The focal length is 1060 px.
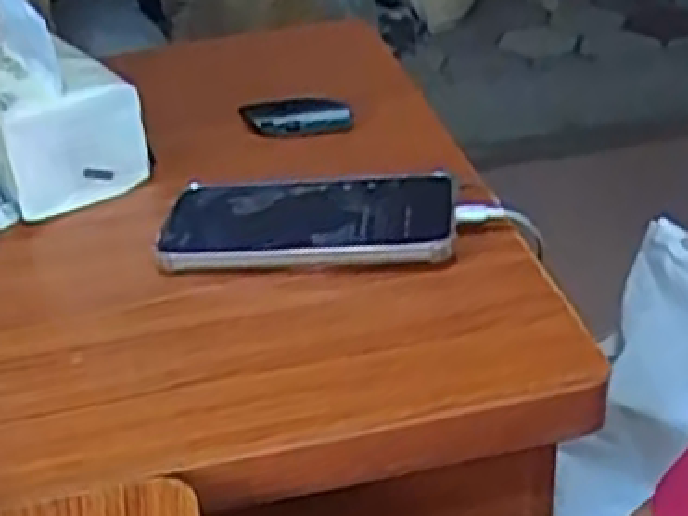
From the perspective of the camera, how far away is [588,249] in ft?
5.806

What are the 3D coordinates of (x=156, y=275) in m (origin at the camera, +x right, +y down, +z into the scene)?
(-0.102, 0.010, 0.579)

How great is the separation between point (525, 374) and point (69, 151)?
30.9cm

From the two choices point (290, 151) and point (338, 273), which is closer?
point (338, 273)

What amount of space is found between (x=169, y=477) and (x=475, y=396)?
0.143m

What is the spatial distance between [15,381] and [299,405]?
0.145 meters

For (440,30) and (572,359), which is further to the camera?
(440,30)

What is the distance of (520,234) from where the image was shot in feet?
1.944

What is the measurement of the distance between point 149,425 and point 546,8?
2.033 m

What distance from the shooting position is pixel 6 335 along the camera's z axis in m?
0.561

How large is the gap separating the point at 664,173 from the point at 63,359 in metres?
1.513

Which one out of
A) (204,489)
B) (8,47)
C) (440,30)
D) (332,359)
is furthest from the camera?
(440,30)

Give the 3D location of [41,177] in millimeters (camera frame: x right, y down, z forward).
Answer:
(-181, -48, 635)

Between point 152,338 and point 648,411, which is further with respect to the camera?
point 648,411

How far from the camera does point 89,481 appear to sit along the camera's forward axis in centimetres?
46.0

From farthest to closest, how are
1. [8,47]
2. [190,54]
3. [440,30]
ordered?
[440,30], [190,54], [8,47]

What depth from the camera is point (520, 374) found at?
1.635ft

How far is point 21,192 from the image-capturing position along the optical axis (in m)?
0.634

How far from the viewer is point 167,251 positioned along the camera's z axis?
1.904 ft

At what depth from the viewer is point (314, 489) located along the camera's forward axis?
489 mm

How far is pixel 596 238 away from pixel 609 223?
0.043 m

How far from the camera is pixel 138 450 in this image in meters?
0.473

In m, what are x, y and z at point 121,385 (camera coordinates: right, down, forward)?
(-0.108, 0.061, 0.510)
